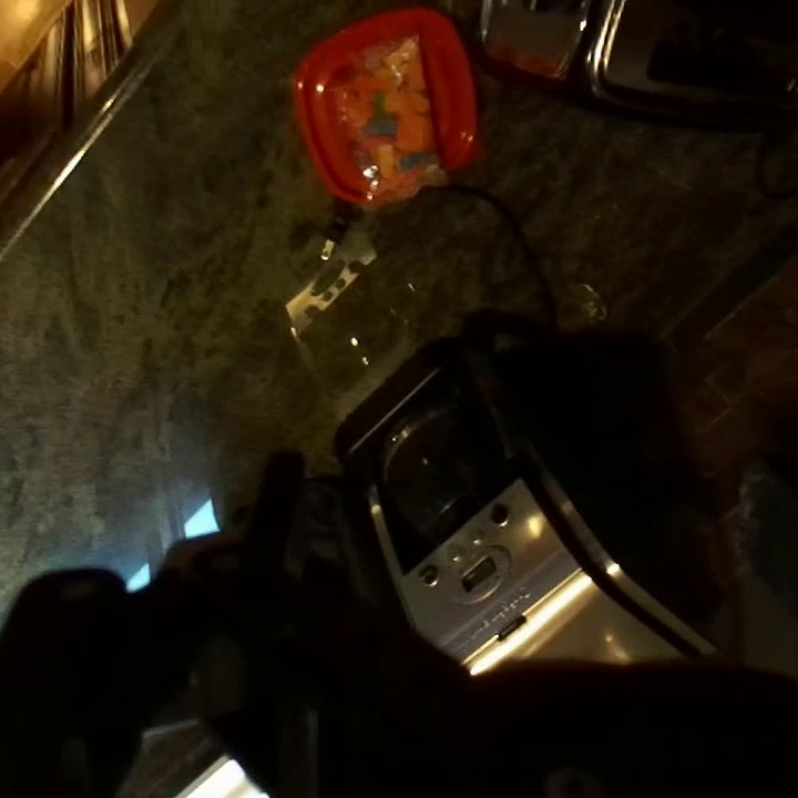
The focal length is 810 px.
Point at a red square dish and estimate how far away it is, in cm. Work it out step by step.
Position in the image: (315, 123)
Edge pixels: (304, 140), (472, 73)
Apparent size = √((472 - 304)² + (140 - 73)²) = 181 px
Physical size ≈ 16.2 cm
Distance = focal length × physical size / apparent size = 810 × 16.2 / 181 = 72.5 cm
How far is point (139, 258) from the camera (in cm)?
76.6
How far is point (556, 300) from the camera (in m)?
0.929
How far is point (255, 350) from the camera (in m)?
0.858
